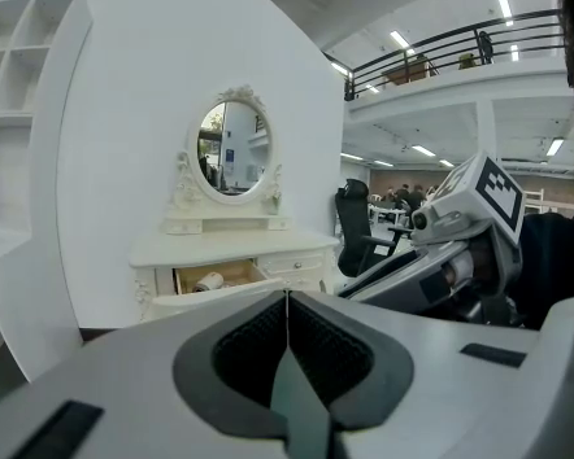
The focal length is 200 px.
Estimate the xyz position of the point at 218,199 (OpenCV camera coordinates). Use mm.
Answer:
(-381, -163, 1052)

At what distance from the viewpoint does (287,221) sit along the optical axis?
3.925 feet

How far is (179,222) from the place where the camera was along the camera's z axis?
87.4 cm

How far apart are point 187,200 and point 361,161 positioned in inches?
222.43

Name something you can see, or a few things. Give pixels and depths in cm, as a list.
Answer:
- hair dryer [211, 282]: 67.0 cm

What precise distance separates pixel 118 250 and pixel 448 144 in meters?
6.35

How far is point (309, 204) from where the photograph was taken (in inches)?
56.19

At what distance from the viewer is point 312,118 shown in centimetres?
127.4

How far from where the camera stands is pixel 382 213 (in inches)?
218.78

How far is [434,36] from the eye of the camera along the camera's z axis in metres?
1.81

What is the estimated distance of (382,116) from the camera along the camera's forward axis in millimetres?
2923

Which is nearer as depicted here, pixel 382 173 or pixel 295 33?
pixel 295 33

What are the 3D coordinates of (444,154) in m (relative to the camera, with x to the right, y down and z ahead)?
(4.569, -1.986, 4.417)

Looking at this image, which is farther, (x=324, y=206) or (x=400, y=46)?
(x=400, y=46)

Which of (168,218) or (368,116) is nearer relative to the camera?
(168,218)

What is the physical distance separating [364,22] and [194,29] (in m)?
4.05

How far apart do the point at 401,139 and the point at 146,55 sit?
541.1 cm

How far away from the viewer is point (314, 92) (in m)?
1.24
